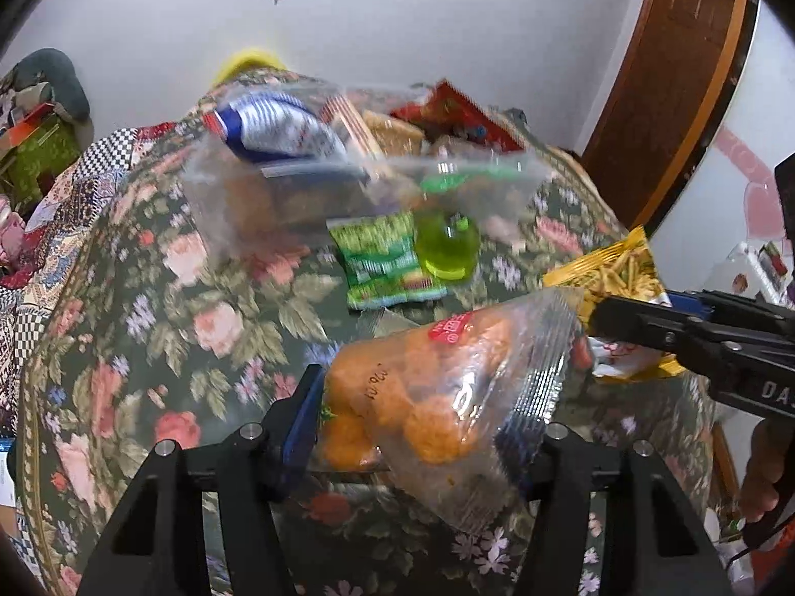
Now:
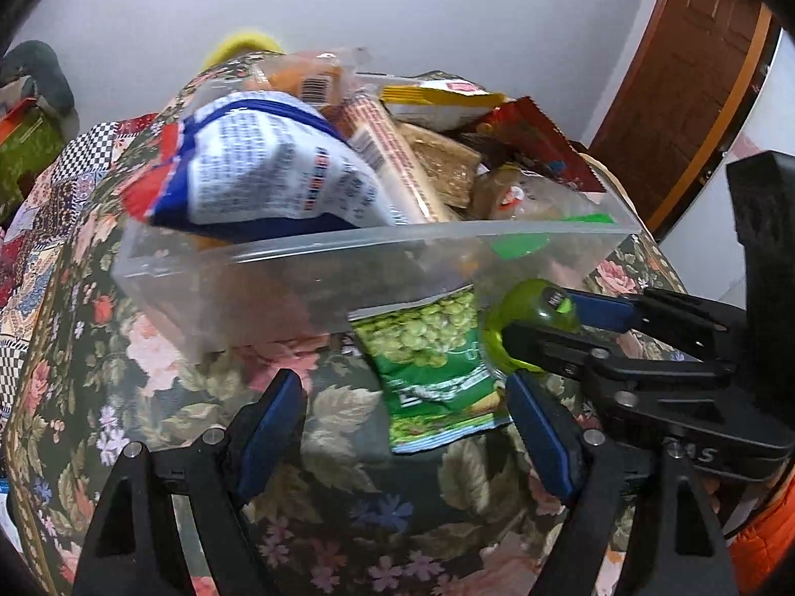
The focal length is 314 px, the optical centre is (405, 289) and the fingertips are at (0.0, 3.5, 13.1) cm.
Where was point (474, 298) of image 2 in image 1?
[412, 218]
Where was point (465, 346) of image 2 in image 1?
[401, 241]
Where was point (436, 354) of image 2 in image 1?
[382, 246]
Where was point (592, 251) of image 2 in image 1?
[512, 196]
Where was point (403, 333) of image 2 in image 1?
[361, 233]
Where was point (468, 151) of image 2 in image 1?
[412, 129]
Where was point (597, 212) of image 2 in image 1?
[511, 164]
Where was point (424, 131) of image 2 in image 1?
[380, 117]
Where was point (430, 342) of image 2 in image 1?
[378, 238]
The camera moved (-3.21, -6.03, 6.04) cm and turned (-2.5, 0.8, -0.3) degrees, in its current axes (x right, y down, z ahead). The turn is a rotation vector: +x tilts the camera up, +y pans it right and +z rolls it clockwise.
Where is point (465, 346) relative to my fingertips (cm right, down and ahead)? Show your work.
Same point in image 1: (401, 241)
Lens distortion: small
Without the rotation = (401, 241) rotated by (2.5, -0.8, 0.3) degrees = (397, 227)
Parallax in y = 227 - 346 = -119 px
Pixels from centre = 227 - 289 = -62 px
Depth = (focal length * move down - pixels from centre * move ahead) / parallax = (314 * (-6.03) - (-62) * 6.04) / (-119) = (-1893.42 - (-374.48)) / (-119) = -1518.94 / (-119) = 12.8 cm
Right of the camera = (x - centre x) * depth / focal length = (465 - 405) * 12.8 / 314 = 2.4 cm
Down from the camera = (y - centre y) * depth / focal length = (346 - 289) * 12.8 / 314 = 2.3 cm
Offset = (right, down, depth) - fingertips = (2.4, 2.3, 12.8) - (0.0, 3.5, 13.1) = (2.4, -1.2, -0.3) cm
Between the fingers? maybe
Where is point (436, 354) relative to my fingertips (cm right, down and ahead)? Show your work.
Same point in image 1: (382, 246)
Lens distortion: small
Without the rotation = (382, 246) rotated by (2.5, -0.8, 0.3) degrees = (378, 232)
Parallax in y = 232 - 354 = -122 px
Pixels from centre = 232 - 289 = -57 px
Depth = (focal length * move down - pixels from centre * move ahead) / parallax = (314 * (-6.03) - (-57) * 6.04) / (-122) = (-1893.42 - (-344.28)) / (-122) = -1549.14 / (-122) = 12.7 cm
Right of the camera = (x - centre x) * depth / focal length = (436 - 405) * 12.7 / 314 = 1.3 cm
Down from the camera = (y - centre y) * depth / focal length = (354 - 289) * 12.7 / 314 = 2.6 cm
Offset = (right, down, depth) - fingertips = (1.3, 2.6, 12.7) - (0.0, 3.5, 13.1) = (1.3, -0.9, -0.4) cm
Between the fingers? yes
